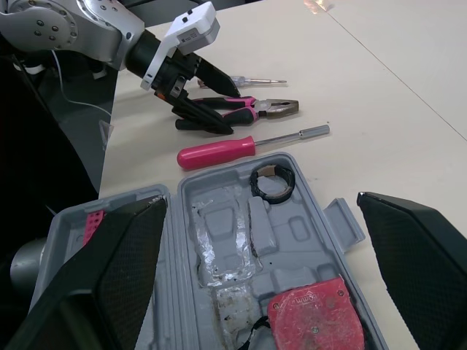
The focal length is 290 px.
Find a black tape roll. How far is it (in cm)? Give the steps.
Position in the image: (273, 169)
Opposite edges: (251, 173), (292, 192)
Span in pixels = sqrt((292 - 251)^2 + (192 - 173)^2) = 45 px
Real span ≈ 4.5 cm
Depth = focal length * real span / span in pixels = 290 * 4.5 / 45 = 29.0 cm
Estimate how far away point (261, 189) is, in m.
0.284
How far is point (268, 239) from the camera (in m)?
0.245
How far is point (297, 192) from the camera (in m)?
0.278
